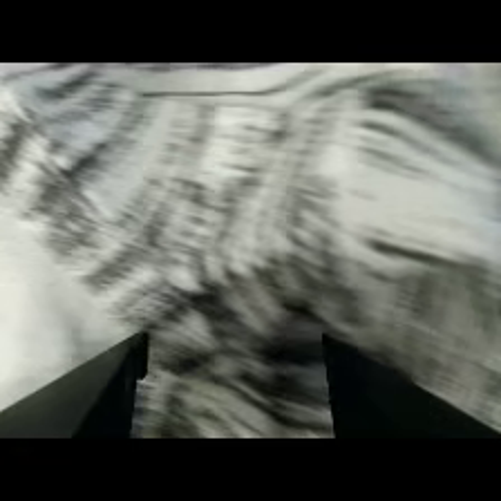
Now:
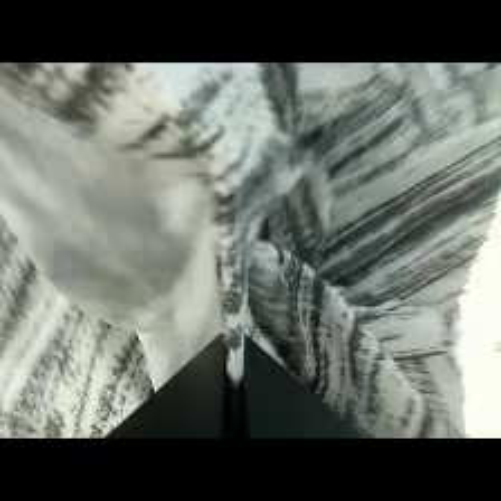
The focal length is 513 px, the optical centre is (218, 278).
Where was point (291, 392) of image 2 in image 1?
on the gripper
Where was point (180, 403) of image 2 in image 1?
on the gripper
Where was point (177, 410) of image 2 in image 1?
on the gripper
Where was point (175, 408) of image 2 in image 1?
on the gripper
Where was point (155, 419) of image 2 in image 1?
on the gripper
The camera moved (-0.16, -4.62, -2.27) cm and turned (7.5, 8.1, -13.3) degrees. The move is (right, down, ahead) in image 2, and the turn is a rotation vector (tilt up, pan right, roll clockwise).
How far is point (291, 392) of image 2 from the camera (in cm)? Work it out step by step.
Match in image 1: it moves with the camera, so can't triangulate
Depth ≈ 12.1 cm
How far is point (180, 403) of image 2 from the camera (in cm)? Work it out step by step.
Match in image 1: it moves with the camera, so can't triangulate
Depth ≈ 11.4 cm
